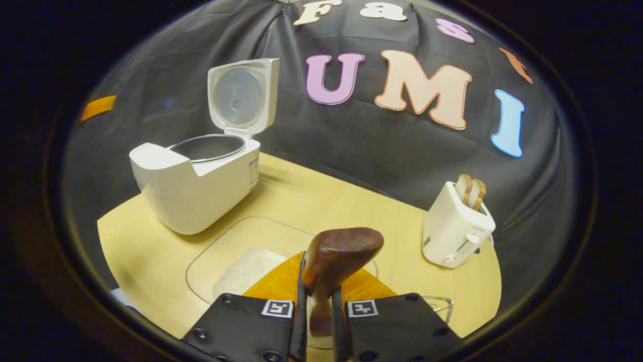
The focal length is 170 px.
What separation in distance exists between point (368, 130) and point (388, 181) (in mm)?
237

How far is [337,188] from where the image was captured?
536 millimetres

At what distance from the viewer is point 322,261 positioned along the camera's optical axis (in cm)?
6.8

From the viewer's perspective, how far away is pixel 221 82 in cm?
30.2

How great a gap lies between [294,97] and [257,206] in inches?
22.54

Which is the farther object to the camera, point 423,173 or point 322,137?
point 322,137

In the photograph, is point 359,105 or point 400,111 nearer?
point 400,111

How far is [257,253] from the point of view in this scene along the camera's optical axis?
0.774ft

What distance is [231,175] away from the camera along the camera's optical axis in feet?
0.903

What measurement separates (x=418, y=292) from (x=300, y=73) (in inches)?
36.60

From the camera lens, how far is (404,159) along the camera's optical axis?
0.577 metres

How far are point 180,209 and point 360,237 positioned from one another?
247mm

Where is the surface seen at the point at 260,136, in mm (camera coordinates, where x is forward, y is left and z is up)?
(808, 309, 262)

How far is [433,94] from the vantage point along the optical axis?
42.5 cm

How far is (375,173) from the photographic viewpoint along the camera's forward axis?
2.142 ft

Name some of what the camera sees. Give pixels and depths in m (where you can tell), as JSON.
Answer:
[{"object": "wooden spoon", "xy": [334, 259], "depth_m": 0.065}, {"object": "white toaster", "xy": [456, 230], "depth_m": 0.233}, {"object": "clear tray", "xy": [215, 251]}, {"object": "tabletop", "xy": [310, 204], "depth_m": 0.439}]

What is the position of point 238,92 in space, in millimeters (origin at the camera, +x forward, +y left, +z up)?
(314, 192, 236)

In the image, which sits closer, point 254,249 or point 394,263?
point 254,249
